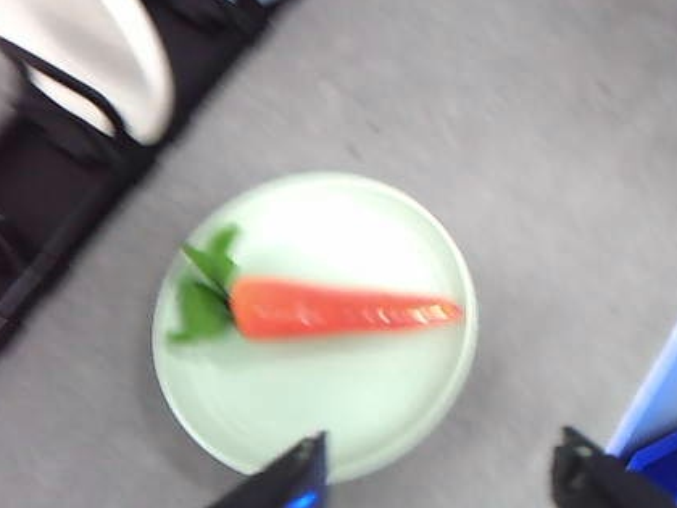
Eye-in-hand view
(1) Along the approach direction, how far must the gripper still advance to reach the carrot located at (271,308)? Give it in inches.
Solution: 12.2in
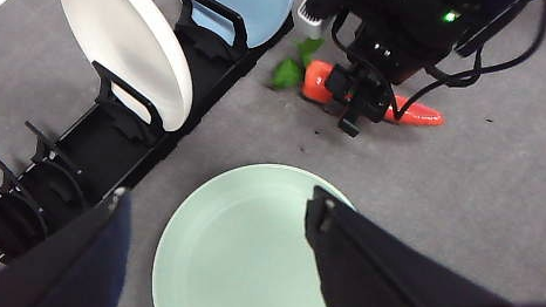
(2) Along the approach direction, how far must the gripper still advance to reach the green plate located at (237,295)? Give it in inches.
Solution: 11.0in
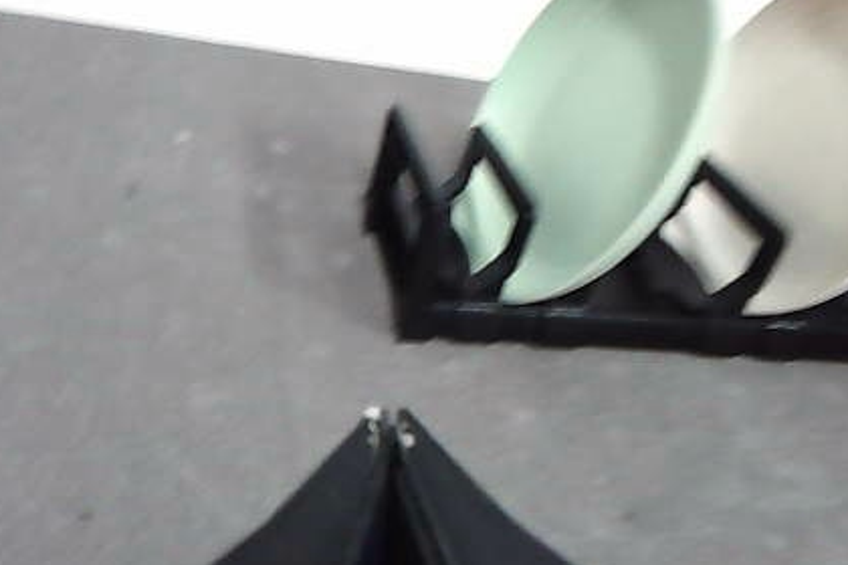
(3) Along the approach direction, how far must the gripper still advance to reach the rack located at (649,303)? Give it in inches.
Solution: 15.0in
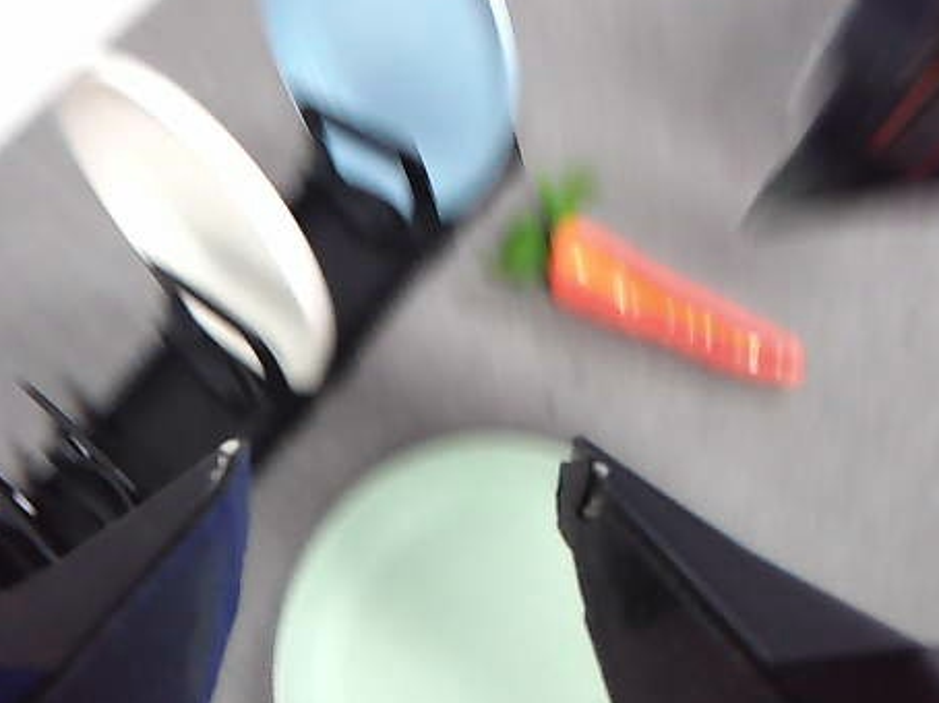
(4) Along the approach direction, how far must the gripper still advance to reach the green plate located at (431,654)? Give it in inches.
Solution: 10.1in
